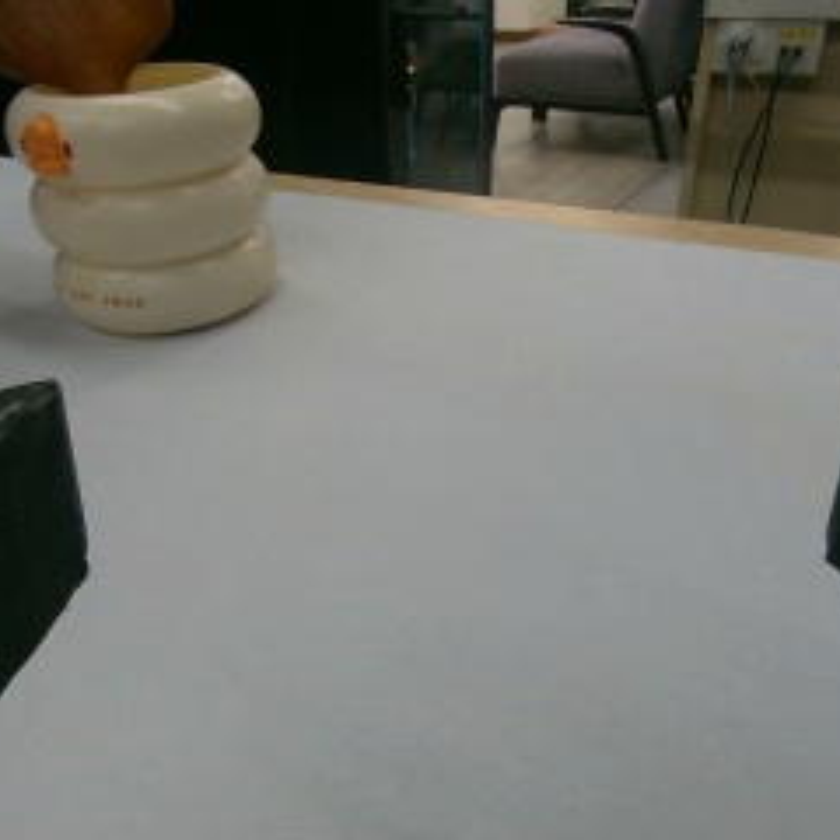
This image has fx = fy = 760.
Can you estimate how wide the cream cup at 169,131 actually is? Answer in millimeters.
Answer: 34
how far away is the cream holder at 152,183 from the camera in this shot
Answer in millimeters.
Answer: 301
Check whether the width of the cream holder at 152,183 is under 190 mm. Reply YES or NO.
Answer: YES
